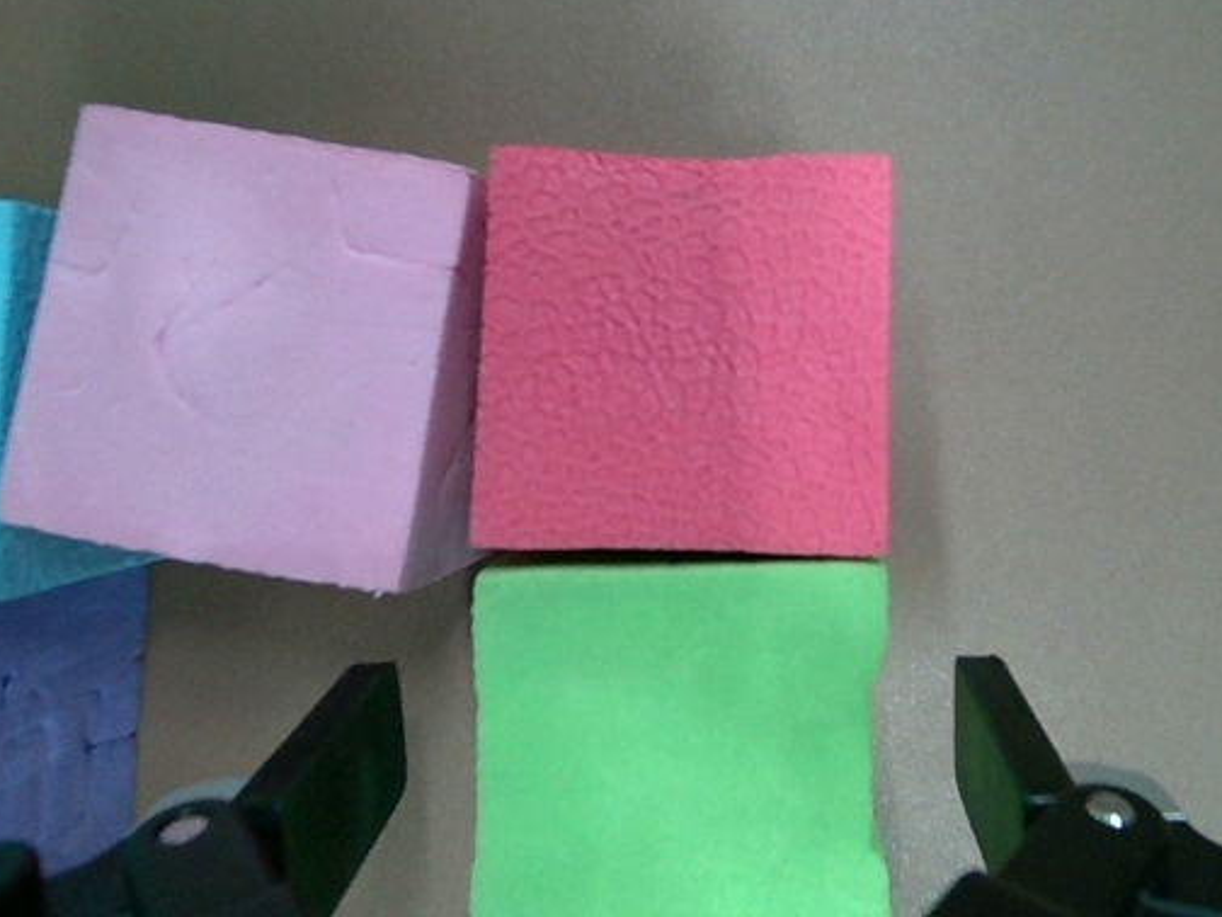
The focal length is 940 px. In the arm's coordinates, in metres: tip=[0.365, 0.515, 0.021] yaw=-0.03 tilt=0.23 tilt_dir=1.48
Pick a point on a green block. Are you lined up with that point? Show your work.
Green block: at (682, 736)
Where the gripper would land: (681, 680)
Gap right in the picture ≈ 0.002 m
Gap up in the picture ≈ 0.001 m
Picture right, in the arm's axes = (cos(yaw), sin(yaw)) = (cos(-0.03), sin(-0.03)) = (1.000, -0.030)
Picture up, in the arm's axes = (-sin(yaw), cos(yaw)) = (0.030, 1.000)
Move = gap right × picture right + gap up × picture up = 0.002 × (1.000, -0.030) + 0.001 × (0.030, 1.000) = (0.002, 0.001) m
New position = tip + move = (0.365, 0.515) + (0.002, 0.001) = (0.367, 0.516) m
Length of the move = √(0.002² + 0.001²) = 0.002 m
Lined up (within 0.02 m)? 0.002 < 0.02, so yes
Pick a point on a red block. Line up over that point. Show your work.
Red block: at (684, 352)
Where the gripper would land: (681, 680)
Gap right in the picture ≈ 0.003 m
Gap up in the picture ≈ 0.054 m
Picture right, in the arm's axes = (cos(yaw), sin(yaw)) = (cos(-0.03), sin(-0.03)) = (1.000, -0.030)
Picture up, in the arm's axes = (-sin(yaw), cos(yaw)) = (0.030, 1.000)
Move = gap right × picture right + gap up × picture up = 0.003 × (1.000, -0.030) + 0.054 × (0.030, 1.000) = (0.005, 0.054) m
New position = tip + move = (0.365, 0.515) + (0.005, 0.054) = (0.370, 0.569) m
Length of the move = √(0.005² + 0.054²) = 0.054 m
Lined up to begin with (within 0.02 m)? 0.054 ≥ 0.02, so no
